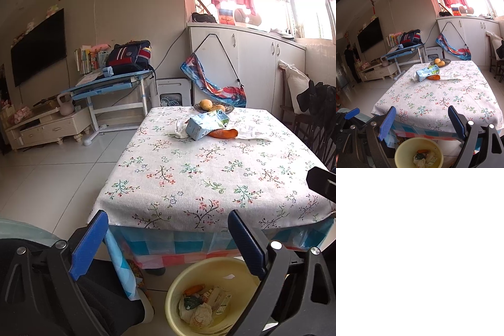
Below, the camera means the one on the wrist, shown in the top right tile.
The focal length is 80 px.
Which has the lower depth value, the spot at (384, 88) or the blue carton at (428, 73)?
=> Pretty sure it's the blue carton at (428, 73).
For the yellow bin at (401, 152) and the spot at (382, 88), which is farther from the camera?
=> The spot at (382, 88).
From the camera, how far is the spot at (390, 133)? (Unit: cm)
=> Around 36.8 centimeters.
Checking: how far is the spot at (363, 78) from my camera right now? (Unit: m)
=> Somewhere near 2.235 meters.
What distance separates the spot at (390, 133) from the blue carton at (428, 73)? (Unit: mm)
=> They're about 395 millimeters apart.
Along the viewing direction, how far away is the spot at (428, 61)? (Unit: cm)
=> Around 142.9 centimeters.
